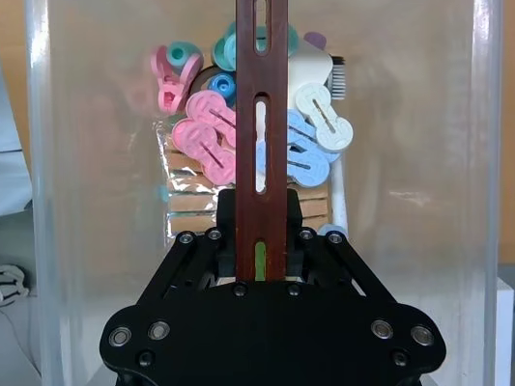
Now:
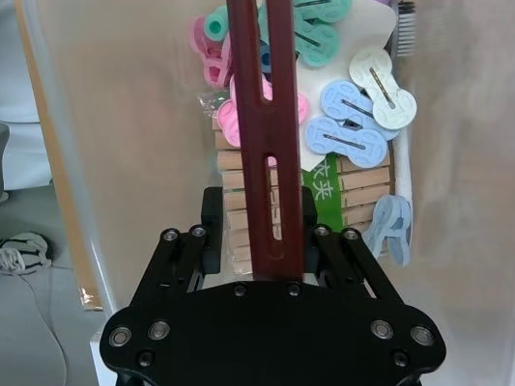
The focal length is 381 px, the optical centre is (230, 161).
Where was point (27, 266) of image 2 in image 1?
[5, 297]
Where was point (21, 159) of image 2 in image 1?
[0, 188]
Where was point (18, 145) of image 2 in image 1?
[1, 171]
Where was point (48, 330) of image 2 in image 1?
[28, 362]
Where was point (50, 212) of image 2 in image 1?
[26, 243]
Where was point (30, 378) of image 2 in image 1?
out of view
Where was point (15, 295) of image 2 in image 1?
out of view
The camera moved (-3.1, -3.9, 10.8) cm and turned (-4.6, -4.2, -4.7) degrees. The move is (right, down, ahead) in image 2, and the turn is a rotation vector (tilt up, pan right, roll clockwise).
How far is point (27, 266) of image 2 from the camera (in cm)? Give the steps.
Match in image 1: (5, 297)
Lens distortion: small
With the camera's turn undone = (5, 297) rotated by (4.6, 4.2, 4.7) degrees = (37, 242)
Parallax in y = 242 - 266 = -24 px
Pixels from centre = 242 - 161 = 81 px
Depth = (focal length * move down - pixels from centre * move ahead) / parallax = (381 * (-3.9) - 81 * 10.8) / (-24) = (-1485.9 - 874.8) / (-24) = -2360.7 / (-24) = 98.4 cm
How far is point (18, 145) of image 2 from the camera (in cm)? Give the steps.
Match in image 1: (1, 171)
Lens distortion: small
With the camera's turn undone = (1, 171) rotated by (4.6, 4.2, 4.7) degrees = (38, 124)
Parallax in y = 124 - 145 = -21 px
Pixels from centre = 124 - 161 = -37 px
Depth = (focal length * move down - pixels from centre * move ahead) / parallax = (381 * (-3.9) - (-37) * 10.8) / (-21) = (-1485.9 - (-399.6)) / (-21) = -1086.3 / (-21) = 51.7 cm
